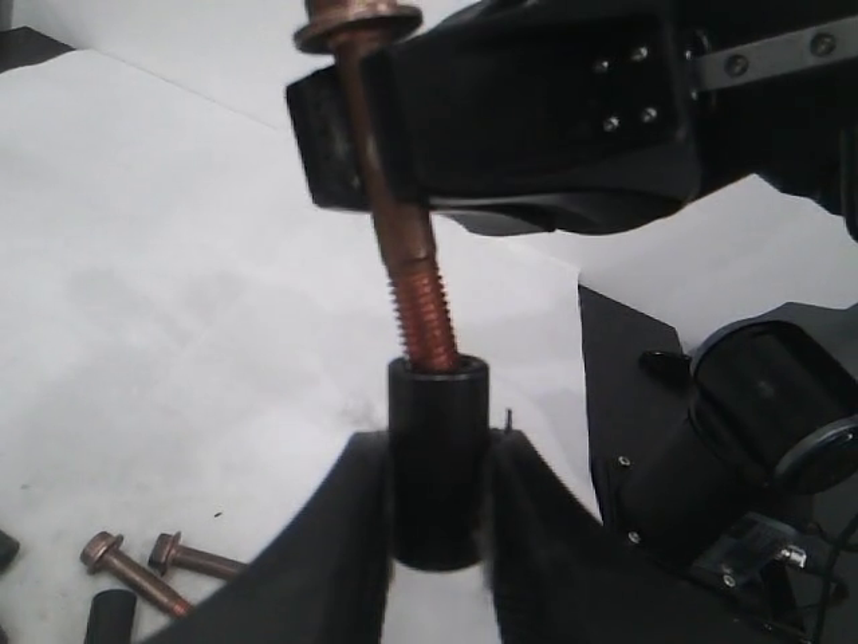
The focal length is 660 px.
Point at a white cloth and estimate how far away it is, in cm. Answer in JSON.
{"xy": [197, 329], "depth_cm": 44.7}
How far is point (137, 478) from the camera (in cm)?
34.5
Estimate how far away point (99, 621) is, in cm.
27.3
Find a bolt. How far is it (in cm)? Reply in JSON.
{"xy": [102, 556], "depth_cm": 29.8}
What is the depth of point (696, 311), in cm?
73.3
